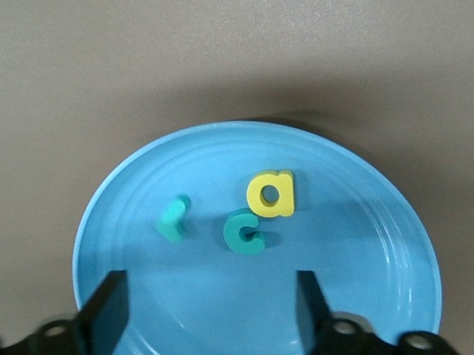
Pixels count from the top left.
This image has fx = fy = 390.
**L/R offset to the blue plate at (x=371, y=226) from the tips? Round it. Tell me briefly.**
Measured left/right from the fingertips, the blue plate at (x=371, y=226) sits 3 inches right.

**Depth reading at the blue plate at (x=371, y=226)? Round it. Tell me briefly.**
The camera is separated from the blue plate at (x=371, y=226) by 8 inches.

